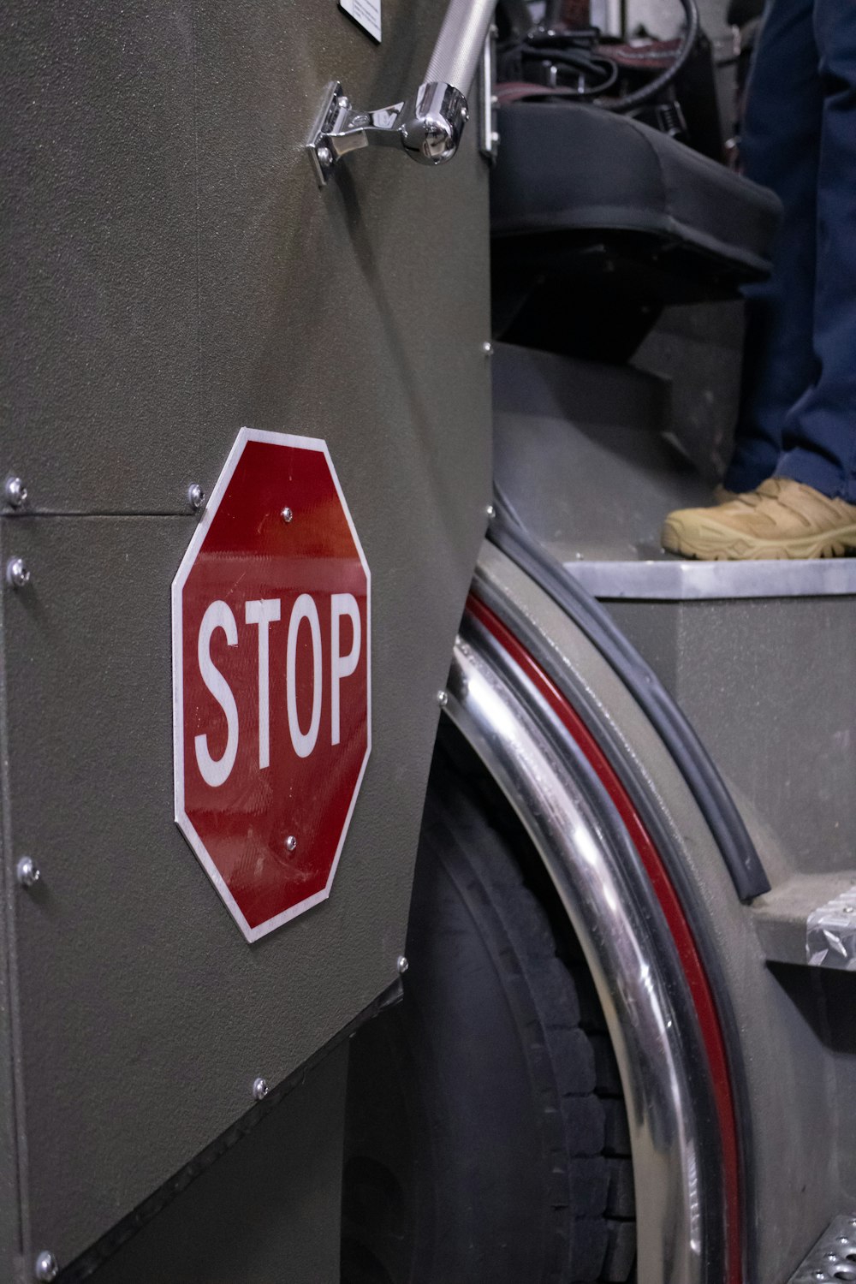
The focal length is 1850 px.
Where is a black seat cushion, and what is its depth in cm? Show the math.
Position in the image: (624, 187)
Edges: (501, 151), (773, 231)
Size in pixels = √((773 - 501)² + (231 - 151)²) = 284 px
Physical size ≈ 33.0 cm
Depth = focal length × physical size / size in pixels = 1850 × 33.0 / 284 = 215.0 cm
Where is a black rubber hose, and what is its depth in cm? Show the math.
Position in the image: (645, 695)
Edges: (499, 495), (769, 888)
Size in pixels = √((769 - 499)² + (888 - 495)²) = 477 px
Physical size ≈ 49.8 cm
Depth = focal length × physical size / size in pixels = 1850 × 49.8 / 477 = 193.1 cm
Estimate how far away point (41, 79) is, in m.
1.197
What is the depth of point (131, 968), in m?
1.294
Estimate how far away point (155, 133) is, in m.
1.295
